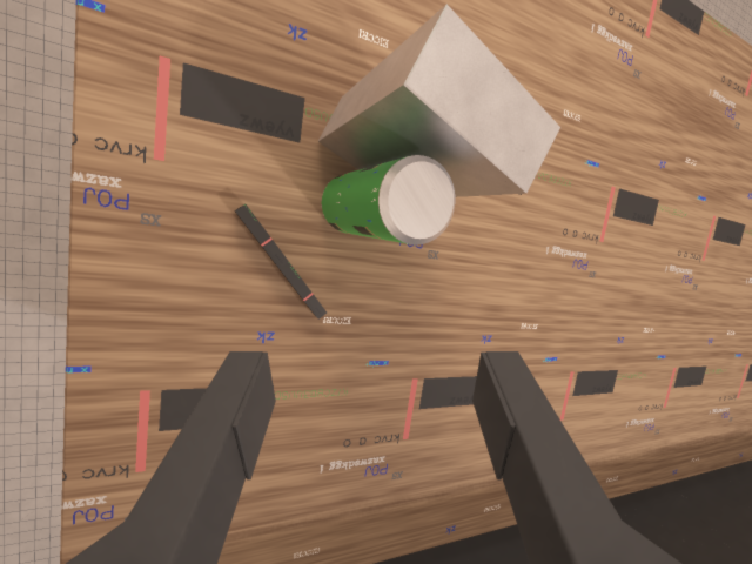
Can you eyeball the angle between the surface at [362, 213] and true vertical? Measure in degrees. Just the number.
0

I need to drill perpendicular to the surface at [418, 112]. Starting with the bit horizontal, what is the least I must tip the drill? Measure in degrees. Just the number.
0

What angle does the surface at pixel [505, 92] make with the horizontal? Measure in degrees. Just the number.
0

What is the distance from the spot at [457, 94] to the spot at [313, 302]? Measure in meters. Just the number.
0.204

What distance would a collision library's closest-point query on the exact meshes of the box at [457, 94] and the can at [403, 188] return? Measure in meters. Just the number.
0.005

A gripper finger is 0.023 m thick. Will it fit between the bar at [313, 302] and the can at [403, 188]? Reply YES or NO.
YES

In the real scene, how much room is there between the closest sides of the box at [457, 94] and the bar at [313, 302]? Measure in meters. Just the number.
0.083

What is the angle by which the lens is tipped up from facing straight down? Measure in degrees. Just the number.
26

